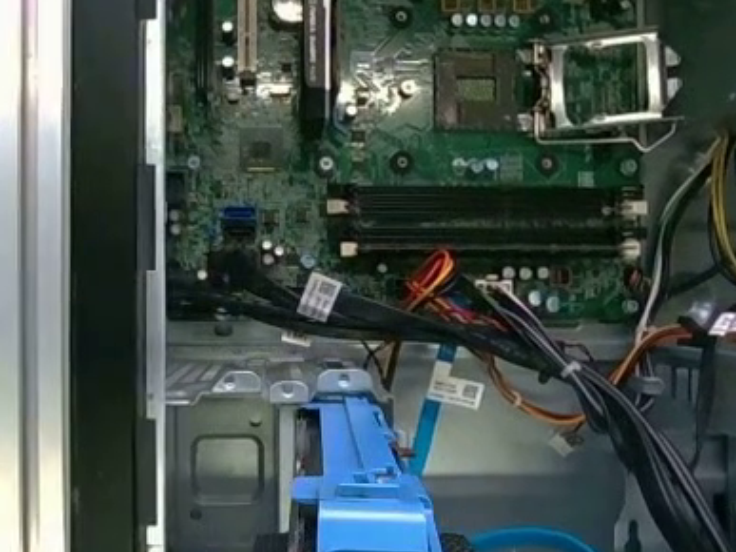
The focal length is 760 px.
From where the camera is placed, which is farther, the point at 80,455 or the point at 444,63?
the point at 444,63

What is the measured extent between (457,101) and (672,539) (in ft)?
0.732

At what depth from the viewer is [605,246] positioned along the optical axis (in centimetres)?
38.9

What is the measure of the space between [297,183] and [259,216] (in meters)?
0.025

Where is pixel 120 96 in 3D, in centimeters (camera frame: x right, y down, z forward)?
(-7.3, -5.3, 21.6)

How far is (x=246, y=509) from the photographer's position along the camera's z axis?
0.385 meters

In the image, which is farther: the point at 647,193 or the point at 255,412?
the point at 647,193

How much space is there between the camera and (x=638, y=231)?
1.258 ft

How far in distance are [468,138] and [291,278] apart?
0.116m

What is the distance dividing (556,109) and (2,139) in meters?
0.285

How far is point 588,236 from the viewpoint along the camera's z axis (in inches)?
15.28

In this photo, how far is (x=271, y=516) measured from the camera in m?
0.386

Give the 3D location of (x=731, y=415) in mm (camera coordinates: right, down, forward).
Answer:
(151, 58, 325)

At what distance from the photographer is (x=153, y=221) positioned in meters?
0.223

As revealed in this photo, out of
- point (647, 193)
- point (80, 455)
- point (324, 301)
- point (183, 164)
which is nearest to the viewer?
point (80, 455)

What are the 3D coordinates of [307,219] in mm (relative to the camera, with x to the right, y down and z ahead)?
(-31, -28, 378)

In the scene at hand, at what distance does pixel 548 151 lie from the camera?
396 mm

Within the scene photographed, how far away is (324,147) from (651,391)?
0.645 ft

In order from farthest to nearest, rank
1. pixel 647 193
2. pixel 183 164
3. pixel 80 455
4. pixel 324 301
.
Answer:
1. pixel 647 193
2. pixel 183 164
3. pixel 324 301
4. pixel 80 455

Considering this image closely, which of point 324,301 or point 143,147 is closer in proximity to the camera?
point 143,147

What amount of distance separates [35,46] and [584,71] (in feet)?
0.943

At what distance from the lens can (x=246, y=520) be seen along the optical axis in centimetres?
38.5

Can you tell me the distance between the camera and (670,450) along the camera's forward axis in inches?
12.46
